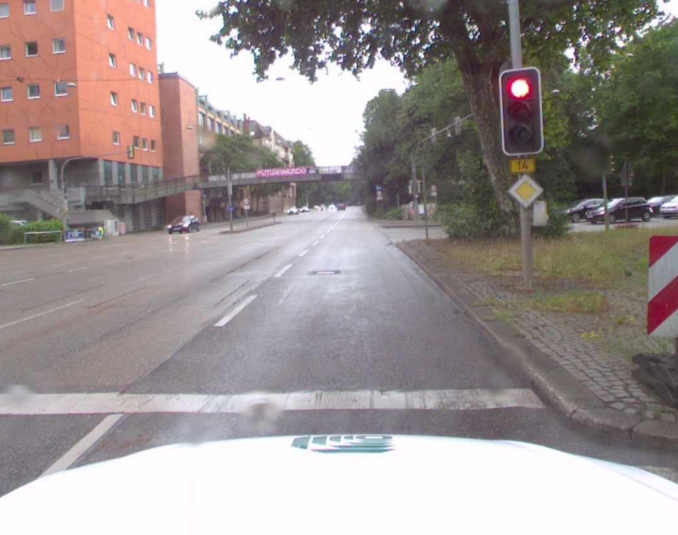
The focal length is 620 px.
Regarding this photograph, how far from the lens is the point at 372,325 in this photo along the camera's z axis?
7922 mm

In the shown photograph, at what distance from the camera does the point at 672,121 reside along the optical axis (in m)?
52.0

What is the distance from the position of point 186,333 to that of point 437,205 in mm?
47356

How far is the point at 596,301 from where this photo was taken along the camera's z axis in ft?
27.7

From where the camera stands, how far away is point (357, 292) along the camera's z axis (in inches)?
432

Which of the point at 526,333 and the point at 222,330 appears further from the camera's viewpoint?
the point at 222,330

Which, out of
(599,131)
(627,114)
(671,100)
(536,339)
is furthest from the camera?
(599,131)

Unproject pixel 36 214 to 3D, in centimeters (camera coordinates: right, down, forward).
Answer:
(-2688, -474, 5433)

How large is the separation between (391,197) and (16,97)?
3670cm

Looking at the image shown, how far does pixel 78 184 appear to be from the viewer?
193 ft

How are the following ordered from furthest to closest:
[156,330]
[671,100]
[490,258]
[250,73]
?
[671,100], [250,73], [490,258], [156,330]

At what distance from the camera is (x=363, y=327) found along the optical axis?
7.93m

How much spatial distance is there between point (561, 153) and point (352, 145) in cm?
2514

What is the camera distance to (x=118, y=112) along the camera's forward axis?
62.1 m

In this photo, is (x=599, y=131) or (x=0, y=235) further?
(x=599, y=131)

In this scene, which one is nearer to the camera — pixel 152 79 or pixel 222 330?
pixel 222 330

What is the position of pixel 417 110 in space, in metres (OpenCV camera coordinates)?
(7.30, -14.67, 57.10)

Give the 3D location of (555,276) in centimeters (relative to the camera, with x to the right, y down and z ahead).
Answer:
(390, 14, 1134)

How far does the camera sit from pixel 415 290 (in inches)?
431

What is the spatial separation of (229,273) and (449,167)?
5148cm

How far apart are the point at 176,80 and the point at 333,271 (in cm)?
6924

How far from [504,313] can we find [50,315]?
675 cm

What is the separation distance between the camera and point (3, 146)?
5636 centimetres
